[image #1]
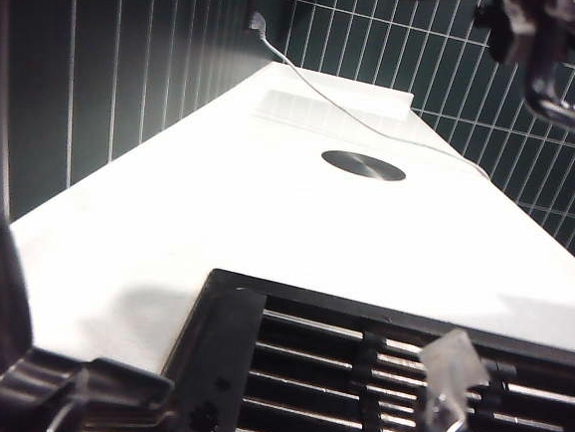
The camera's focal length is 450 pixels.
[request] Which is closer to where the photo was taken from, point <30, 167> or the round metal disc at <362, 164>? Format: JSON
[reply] {"answer": "point <30, 167>"}
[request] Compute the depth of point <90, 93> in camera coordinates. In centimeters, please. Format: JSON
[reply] {"answer_cm": 36.3}
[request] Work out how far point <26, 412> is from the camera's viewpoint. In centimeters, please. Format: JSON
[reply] {"answer_cm": 7.7}
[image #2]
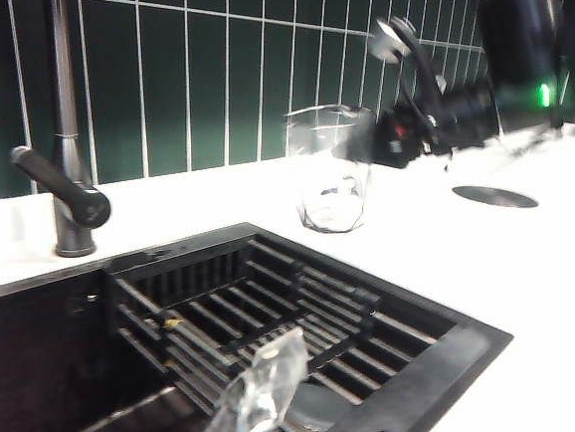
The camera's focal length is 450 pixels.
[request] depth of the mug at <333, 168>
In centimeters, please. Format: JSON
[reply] {"answer_cm": 38.2}
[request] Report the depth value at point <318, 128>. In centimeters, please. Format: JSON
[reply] {"answer_cm": 36.9}
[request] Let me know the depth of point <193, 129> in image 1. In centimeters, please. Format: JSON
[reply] {"answer_cm": 69.2}
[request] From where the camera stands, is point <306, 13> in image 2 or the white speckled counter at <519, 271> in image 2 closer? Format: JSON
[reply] {"answer": "white speckled counter at <519, 271> in image 2"}
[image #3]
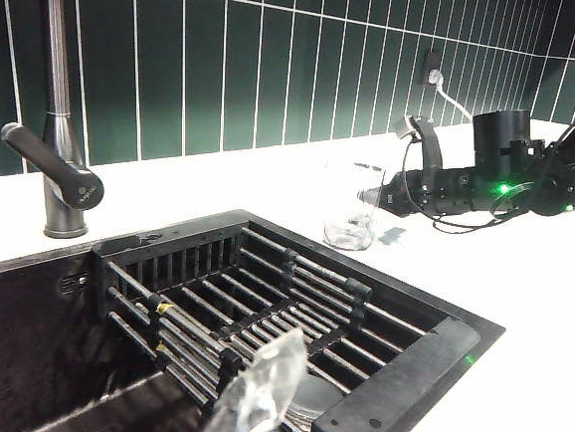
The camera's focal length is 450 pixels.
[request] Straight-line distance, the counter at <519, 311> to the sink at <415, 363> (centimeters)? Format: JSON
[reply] {"answer_cm": 18.9}
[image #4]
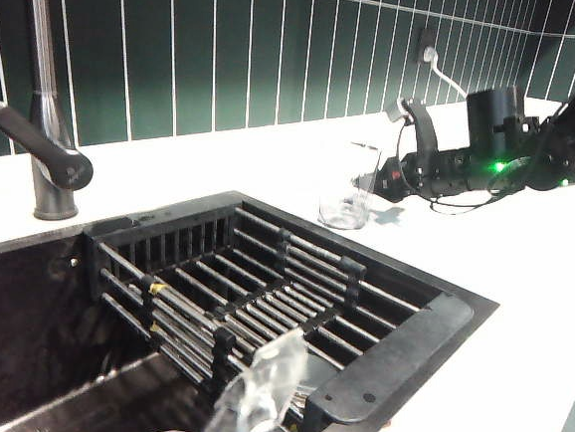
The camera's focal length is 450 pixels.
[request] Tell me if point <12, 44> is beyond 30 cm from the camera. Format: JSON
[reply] {"answer": true}
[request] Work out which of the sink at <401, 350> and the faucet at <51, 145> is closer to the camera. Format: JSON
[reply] {"answer": "sink"}
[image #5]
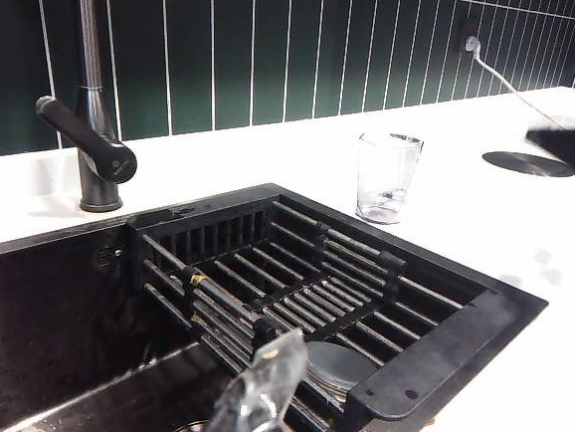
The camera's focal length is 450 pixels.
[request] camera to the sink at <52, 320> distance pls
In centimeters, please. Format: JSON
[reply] {"answer_cm": 48.2}
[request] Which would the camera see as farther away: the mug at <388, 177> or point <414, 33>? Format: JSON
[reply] {"answer": "point <414, 33>"}
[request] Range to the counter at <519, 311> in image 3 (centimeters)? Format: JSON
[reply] {"answer_cm": 48.4}
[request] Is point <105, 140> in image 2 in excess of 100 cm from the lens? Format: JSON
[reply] {"answer": false}
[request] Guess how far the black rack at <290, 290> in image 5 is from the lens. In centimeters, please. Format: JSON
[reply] {"answer_cm": 53.2}
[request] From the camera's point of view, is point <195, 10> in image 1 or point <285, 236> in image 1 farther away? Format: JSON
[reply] {"answer": "point <195, 10> in image 1"}
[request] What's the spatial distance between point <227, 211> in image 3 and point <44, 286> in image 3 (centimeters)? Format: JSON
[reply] {"answer_cm": 26.3}
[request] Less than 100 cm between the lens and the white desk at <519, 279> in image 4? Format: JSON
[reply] {"answer": true}
